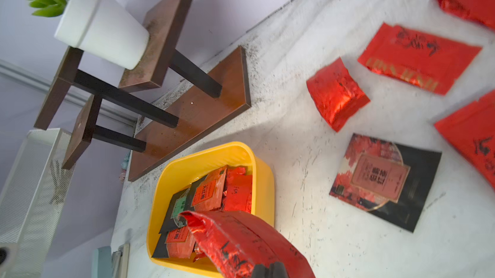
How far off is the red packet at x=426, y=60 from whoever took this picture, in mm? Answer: 220
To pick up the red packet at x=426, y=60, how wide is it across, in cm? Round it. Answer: 6
